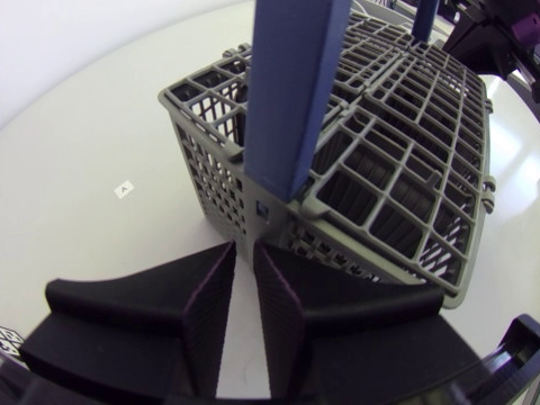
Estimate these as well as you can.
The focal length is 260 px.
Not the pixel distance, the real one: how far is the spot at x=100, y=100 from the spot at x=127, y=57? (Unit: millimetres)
Somewhere around 142 millimetres.
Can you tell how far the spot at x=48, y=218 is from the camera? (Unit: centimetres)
Its depth is about 18.9 centimetres.
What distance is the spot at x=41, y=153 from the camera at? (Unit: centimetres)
About 23.4 centimetres.
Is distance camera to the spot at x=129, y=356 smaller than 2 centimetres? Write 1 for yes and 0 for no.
0
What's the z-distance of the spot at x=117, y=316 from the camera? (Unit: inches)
That's 1.4 inches.
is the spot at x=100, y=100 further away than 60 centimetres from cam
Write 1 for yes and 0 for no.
0
